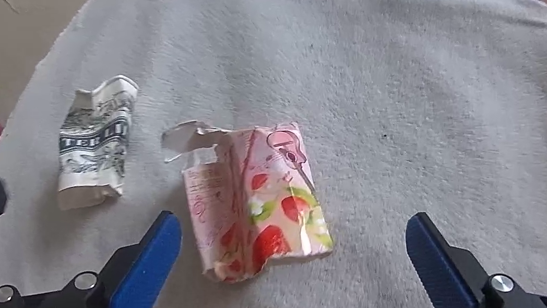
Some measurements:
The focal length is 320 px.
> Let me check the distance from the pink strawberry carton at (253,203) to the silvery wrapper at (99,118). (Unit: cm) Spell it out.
thirteen centimetres
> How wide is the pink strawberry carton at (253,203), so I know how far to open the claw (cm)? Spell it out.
six centimetres
